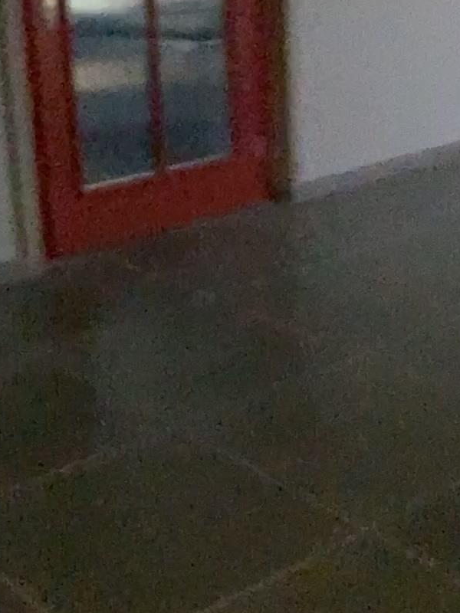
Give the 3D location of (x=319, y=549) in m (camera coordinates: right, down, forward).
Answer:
(0.19, 0.51, 2.63)

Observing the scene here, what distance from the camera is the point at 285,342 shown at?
146 inches

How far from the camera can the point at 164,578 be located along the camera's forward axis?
2553mm

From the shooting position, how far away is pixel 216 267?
4.35 m

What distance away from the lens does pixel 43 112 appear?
4.37m

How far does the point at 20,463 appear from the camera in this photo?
3.05 m

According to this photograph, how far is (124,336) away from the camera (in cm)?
379

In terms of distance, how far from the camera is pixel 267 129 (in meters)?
4.96

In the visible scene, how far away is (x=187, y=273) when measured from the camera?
431 centimetres

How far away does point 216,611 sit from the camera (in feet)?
7.99
